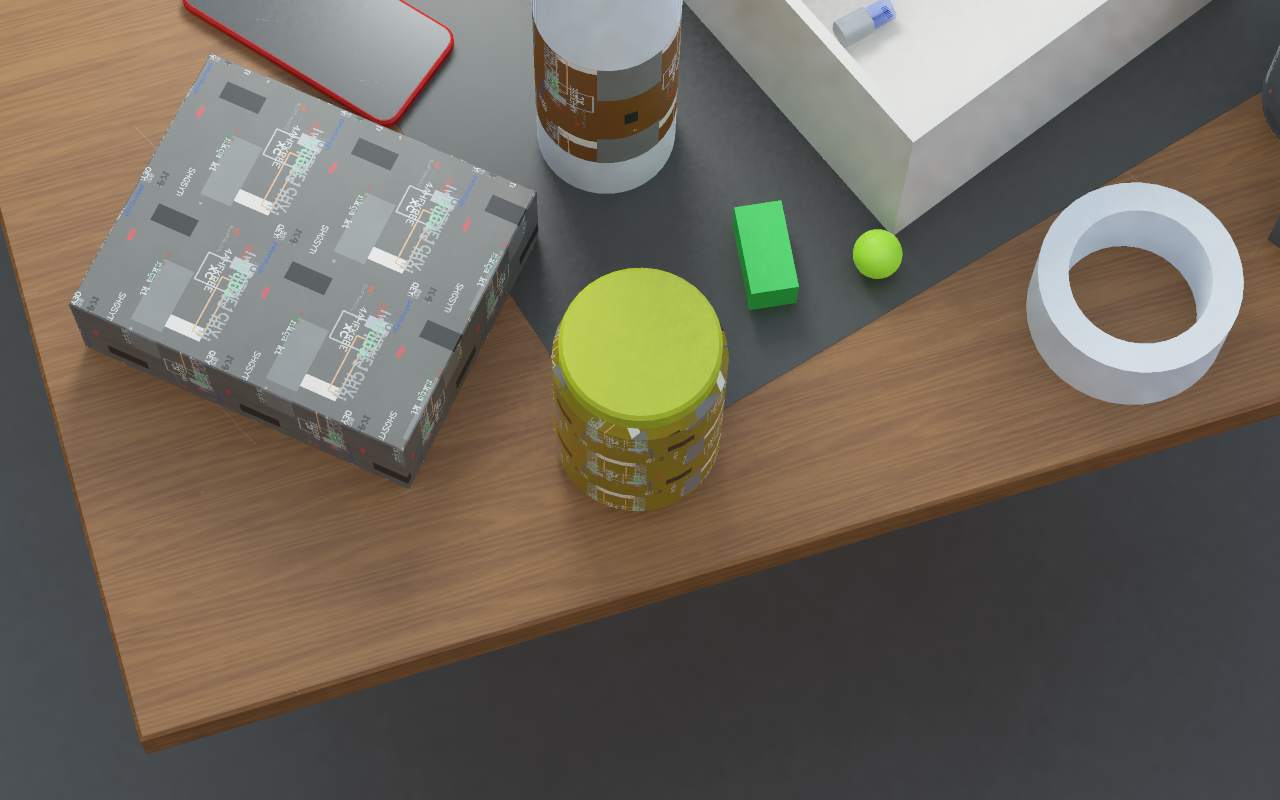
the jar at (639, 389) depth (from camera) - 154 cm
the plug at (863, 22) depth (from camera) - 175 cm
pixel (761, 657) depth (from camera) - 231 cm
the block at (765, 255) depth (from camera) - 169 cm
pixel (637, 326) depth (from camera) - 155 cm
